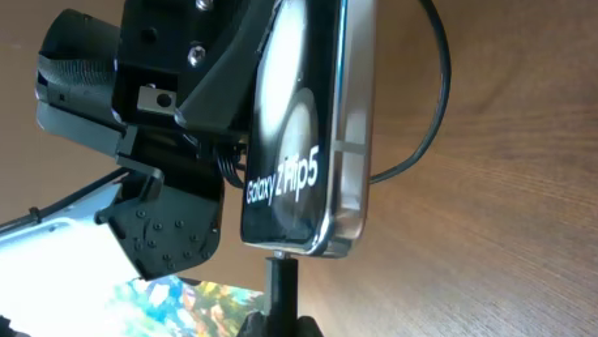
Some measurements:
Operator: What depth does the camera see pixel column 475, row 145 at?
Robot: 14.3 inches
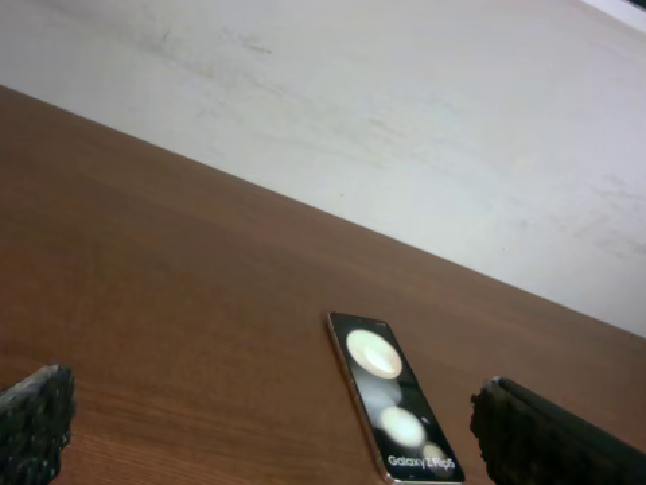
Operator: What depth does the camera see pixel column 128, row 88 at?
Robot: 21.5 inches
